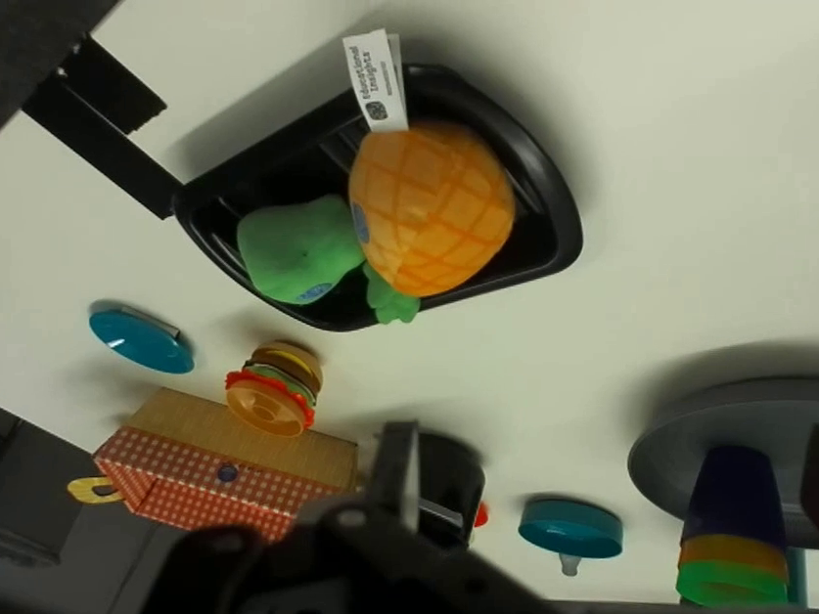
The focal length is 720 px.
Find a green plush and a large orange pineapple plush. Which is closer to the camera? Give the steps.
Green plush: pixel (301, 252), depth ≈ 42.1 cm
Large orange pineapple plush: pixel (428, 187), depth ≈ 32.3 cm
Depths: 32.3 < 42.1
Closer: large orange pineapple plush
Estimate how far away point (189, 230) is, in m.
0.456
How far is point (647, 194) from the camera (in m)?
0.392
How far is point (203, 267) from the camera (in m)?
0.547
